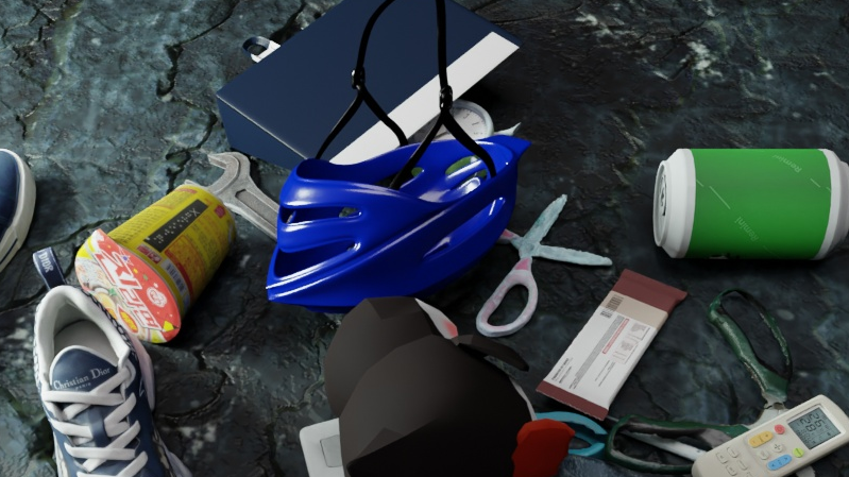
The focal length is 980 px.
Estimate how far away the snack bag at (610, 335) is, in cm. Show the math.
Edges: (653, 278), (568, 406)
Real size: about 11.9 cm
Size in pixels = sqrt((653 - 568)^2 + (406 - 278)^2) = 154 px
Depth = focal length * real size / size in pixels = 980 * 11.9 / 154 = 75.7 cm
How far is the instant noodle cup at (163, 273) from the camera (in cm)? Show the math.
Edges: (215, 195), (109, 311)
Real size: about 13.0 cm
Size in pixels = sqrt((215 - 109)^2 + (311 - 195)^2) = 157 px
Depth = focal length * real size / size in pixels = 980 * 13.0 / 157 = 81.1 cm
